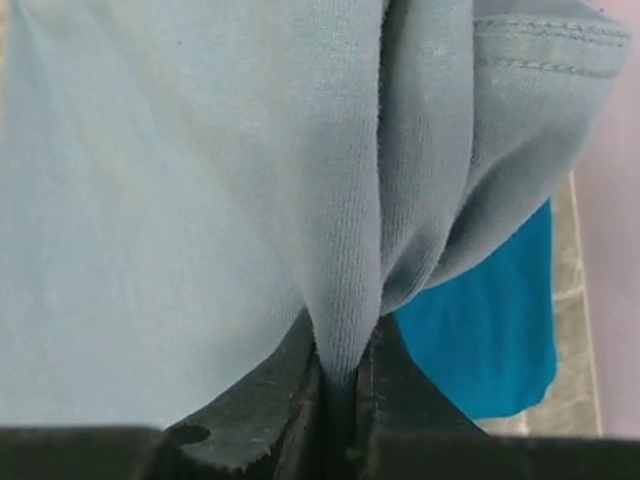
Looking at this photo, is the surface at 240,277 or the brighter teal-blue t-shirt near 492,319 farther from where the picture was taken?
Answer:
the brighter teal-blue t-shirt near 492,319
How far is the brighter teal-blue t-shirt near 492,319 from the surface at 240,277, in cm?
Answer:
23.7cm
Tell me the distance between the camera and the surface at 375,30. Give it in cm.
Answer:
10.7cm
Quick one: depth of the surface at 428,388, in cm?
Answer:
9.1cm
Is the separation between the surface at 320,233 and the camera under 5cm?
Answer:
no
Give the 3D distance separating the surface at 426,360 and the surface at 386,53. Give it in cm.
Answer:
26.4cm
